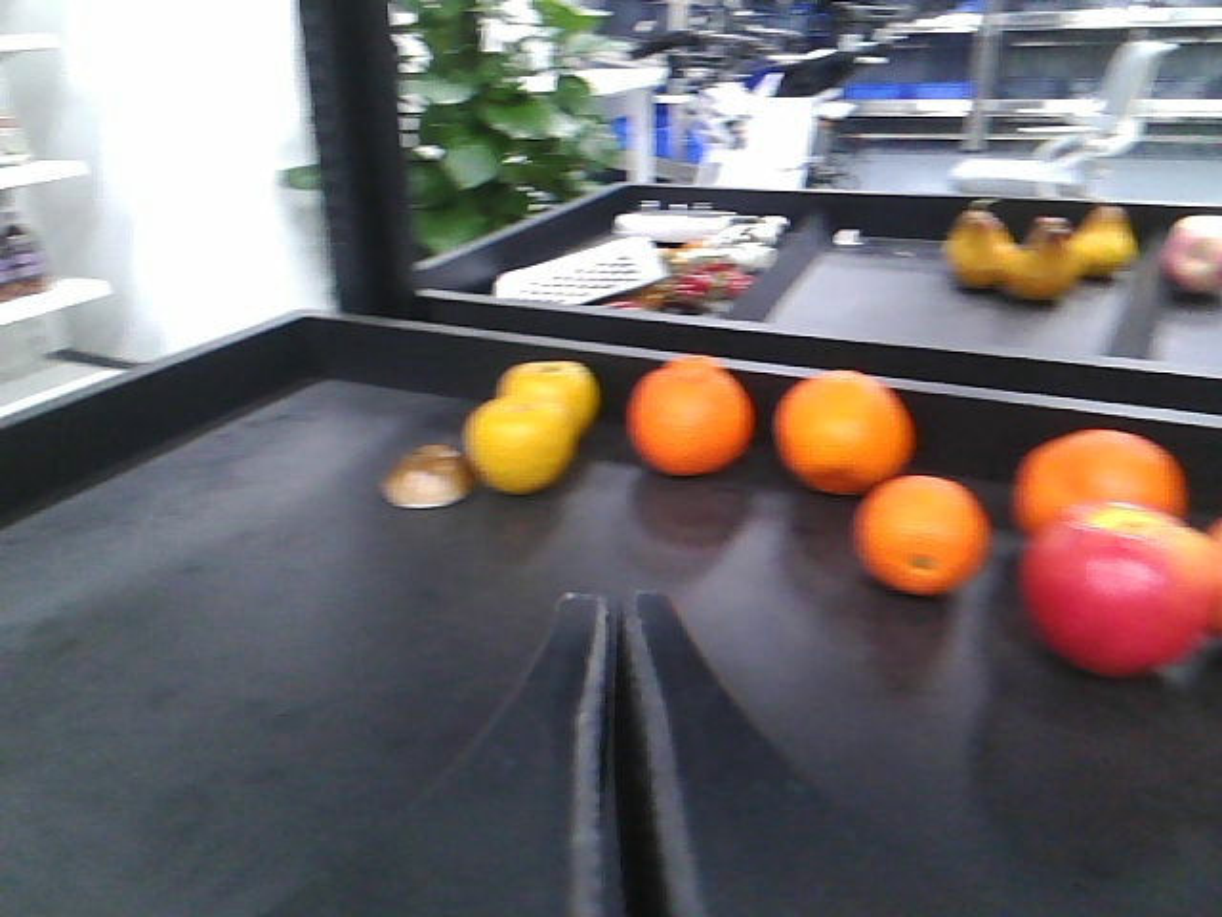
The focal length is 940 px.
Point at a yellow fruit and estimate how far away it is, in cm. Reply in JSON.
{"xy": [520, 440], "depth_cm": 71.2}
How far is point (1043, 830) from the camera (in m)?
0.44
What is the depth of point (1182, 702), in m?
0.52
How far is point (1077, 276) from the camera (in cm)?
122.3
